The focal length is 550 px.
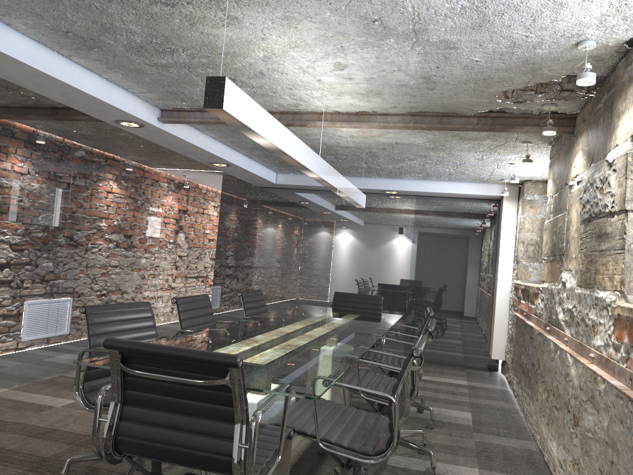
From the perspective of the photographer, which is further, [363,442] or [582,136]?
[582,136]

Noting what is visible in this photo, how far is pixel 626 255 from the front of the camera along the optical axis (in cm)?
219

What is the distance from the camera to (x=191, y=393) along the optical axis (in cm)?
177

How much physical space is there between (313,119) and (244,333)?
1634mm

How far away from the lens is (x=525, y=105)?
3.24 m

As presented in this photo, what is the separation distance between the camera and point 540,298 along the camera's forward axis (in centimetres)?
406

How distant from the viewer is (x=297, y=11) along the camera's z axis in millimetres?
2254

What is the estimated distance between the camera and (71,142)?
4488mm

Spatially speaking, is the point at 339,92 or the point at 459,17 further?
the point at 339,92

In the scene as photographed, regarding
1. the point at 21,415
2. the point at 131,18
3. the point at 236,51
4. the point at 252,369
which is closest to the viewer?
the point at 252,369

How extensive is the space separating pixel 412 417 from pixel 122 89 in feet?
10.3

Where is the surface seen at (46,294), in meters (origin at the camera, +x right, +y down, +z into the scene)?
(-2.14, 0.45, 4.34)

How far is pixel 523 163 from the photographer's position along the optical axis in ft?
13.6

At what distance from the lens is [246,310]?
4.20 meters

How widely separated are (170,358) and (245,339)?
1069mm

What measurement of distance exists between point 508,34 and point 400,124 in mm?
1353

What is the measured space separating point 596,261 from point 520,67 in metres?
0.99

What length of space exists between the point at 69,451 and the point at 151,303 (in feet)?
9.86

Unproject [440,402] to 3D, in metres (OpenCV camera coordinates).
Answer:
(1.06, 1.41, 4.69)

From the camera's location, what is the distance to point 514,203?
6.11 m

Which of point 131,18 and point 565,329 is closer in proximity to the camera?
point 131,18

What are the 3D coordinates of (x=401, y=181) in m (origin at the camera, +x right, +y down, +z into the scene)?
(1.00, -0.66, 6.42)

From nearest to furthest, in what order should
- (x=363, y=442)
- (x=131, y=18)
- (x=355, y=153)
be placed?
(x=363, y=442) < (x=131, y=18) < (x=355, y=153)
